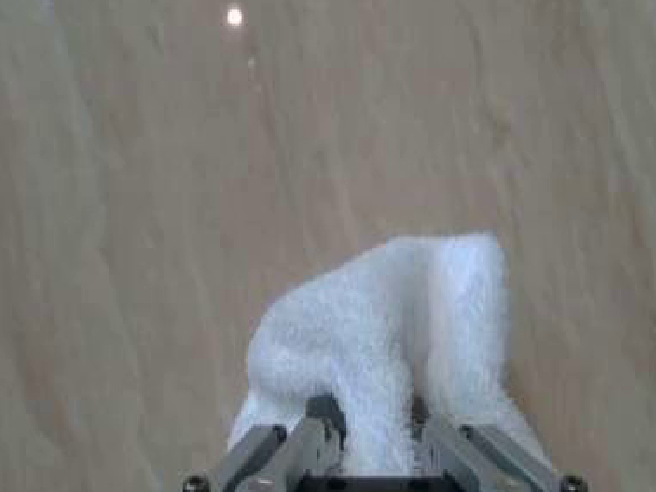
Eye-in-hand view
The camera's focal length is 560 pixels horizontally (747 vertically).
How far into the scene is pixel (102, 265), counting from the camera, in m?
Roughly 0.312 meters from the viewpoint.
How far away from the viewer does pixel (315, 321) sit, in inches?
Approximately 8.3 inches.
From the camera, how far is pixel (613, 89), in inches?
Depth: 12.7 inches.
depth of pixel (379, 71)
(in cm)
I'd say 31.7 centimeters.
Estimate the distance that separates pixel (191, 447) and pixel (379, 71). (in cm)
Just about 19.1 centimeters.
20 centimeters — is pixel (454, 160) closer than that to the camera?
No
